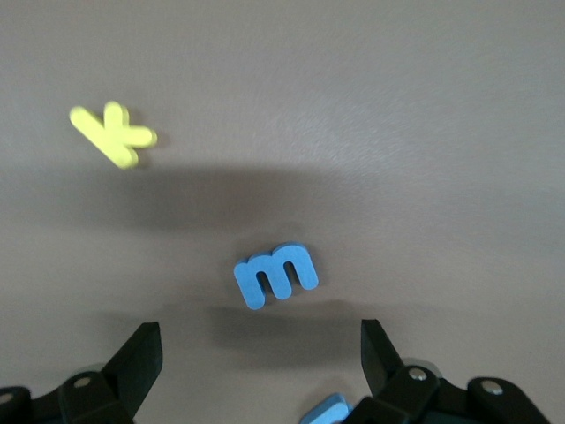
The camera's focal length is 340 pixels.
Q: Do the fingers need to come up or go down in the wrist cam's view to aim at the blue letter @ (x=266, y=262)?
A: In the picture, up.
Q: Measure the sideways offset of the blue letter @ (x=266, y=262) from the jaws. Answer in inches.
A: That's 0.1 inches right.
